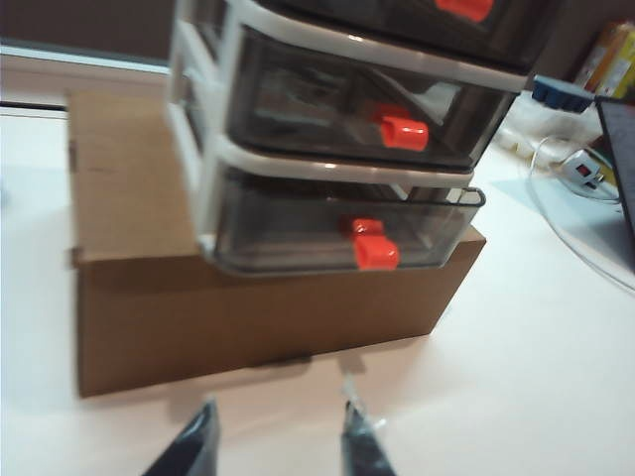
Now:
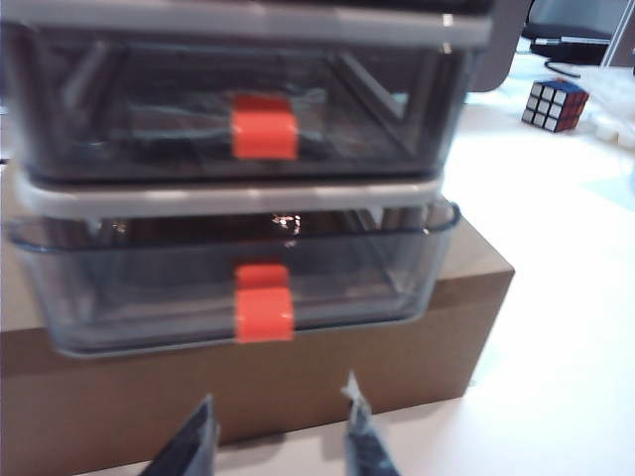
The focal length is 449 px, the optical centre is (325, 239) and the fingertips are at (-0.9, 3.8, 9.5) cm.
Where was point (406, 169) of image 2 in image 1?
[458, 164]
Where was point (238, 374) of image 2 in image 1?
[299, 306]
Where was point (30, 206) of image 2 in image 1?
[233, 161]
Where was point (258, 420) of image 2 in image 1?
[296, 345]
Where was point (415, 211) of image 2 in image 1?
[444, 192]
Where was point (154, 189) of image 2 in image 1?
[317, 160]
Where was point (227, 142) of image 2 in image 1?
[369, 133]
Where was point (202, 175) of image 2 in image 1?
[349, 154]
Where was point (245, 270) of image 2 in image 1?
[359, 222]
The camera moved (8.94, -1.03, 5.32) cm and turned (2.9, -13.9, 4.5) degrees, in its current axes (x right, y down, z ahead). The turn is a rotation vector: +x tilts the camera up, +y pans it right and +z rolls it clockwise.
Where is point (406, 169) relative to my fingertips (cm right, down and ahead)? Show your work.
In image 1: (458, 164)
Lens distortion: small
With the camera's turn undone = (458, 164) rotated by (-2.9, 13.9, -4.5) degrees = (580, 165)
Parallax in x = 580 − 406 = 174 px
Pixels from centre = 580 − 325 = 255 px
Depth = (focal length × move right − pixels from centre × move ahead) / parallax = (449 × 8.94 − 255 × 5.32) / 174 = (4014.06 − 1356.6) / 174 = 2657.46 / 174 = 15.3 cm
Right of the camera = (x − centre x) × depth / focal length = (406 − 325) × 15.3 / 449 = 2.8 cm
Down from the camera = (y − centre y) × depth / focal length = (169 − 239) × 15.3 / 449 = -2.4 cm
From the fingertips = (right, down, depth) − fingertips = (2.8, -2.4, 15.3) − (-0.9, 3.8, 9.5) = (3.7, -6.2, 5.8) cm
Is that point where the fingertips would close? no
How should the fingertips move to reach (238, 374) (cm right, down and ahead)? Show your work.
In image 1: (299, 306)
Lens distortion: small
With the camera's turn undone = (299, 306) rotated by (-2.9, 13.9, -4.5) degrees = (416, 328)
Parallax in x = 416 − 238 = 178 px
Pixels from centre = 416 − 325 = 91 px
Depth = (focal length × move right − pixels from centre × move ahead) / parallax = (449 × 8.94 − 91 × 5.32) / 178 = (4014.06 − 484.12) / 178 = 3529.94 / 178 = 19.8 cm
Right of the camera = (x − centre x) × depth / focal length = (238 − 325) × 19.8 / 449 = -3.8 cm
Down from the camera = (y − centre y) × depth / focal length = (374 − 239) × 19.8 / 449 = 6.0 cm
From the fingertips = (right, down, depth) − fingertips = (-3.8, 6.0, 19.8) − (-0.9, 3.8, 9.5) = (-2.9, 2.2, 10.3) cm
Is that point where the fingertips would close? no
